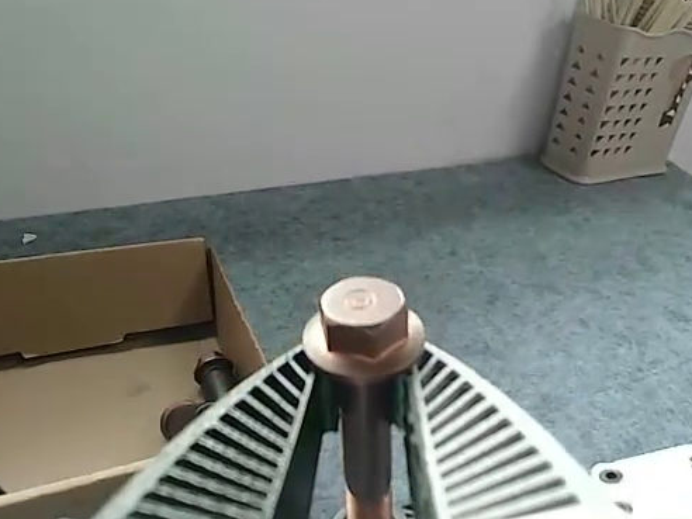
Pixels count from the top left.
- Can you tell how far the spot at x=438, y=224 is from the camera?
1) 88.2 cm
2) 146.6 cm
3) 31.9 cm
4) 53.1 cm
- 4) 53.1 cm
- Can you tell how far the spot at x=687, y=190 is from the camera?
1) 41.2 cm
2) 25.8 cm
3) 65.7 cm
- 3) 65.7 cm
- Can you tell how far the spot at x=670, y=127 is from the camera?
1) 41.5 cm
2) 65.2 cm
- 2) 65.2 cm
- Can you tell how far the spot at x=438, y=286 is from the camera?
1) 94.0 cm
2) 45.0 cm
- 2) 45.0 cm
